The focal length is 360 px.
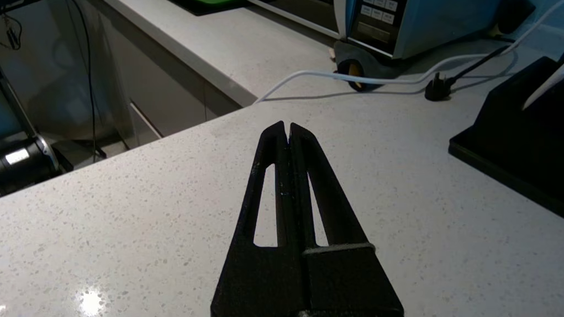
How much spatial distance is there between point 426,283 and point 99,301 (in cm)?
27.7

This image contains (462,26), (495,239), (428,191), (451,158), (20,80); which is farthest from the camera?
(20,80)

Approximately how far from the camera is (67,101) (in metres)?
1.49

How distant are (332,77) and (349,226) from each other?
0.48 metres

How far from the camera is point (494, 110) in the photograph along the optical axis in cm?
41.3

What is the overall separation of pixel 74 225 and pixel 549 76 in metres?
0.59

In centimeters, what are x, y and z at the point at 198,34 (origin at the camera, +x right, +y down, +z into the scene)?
(-17.4, -25.7, 73.3)

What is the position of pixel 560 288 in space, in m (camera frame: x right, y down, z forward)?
(0.244, 0.114, 0.332)

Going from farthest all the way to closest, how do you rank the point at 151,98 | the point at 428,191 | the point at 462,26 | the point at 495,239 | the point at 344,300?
the point at 151,98 → the point at 462,26 → the point at 428,191 → the point at 495,239 → the point at 344,300

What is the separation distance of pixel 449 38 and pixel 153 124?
86.0 cm

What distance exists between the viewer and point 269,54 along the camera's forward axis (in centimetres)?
67.2

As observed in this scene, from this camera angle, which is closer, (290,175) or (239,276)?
(239,276)

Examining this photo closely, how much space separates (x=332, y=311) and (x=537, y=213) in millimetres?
429

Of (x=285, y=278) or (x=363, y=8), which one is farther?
(x=363, y=8)

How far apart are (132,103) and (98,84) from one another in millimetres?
367

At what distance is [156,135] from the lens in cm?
116.4

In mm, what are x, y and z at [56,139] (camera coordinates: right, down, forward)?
(-907, -74, 1380)

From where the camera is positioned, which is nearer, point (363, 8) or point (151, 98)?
point (363, 8)

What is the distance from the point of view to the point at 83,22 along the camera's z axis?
1338 mm

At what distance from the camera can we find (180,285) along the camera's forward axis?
11.80 inches

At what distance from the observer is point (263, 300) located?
6.9cm

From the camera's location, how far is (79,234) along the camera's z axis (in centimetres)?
33.0

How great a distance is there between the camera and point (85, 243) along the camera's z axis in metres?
0.32
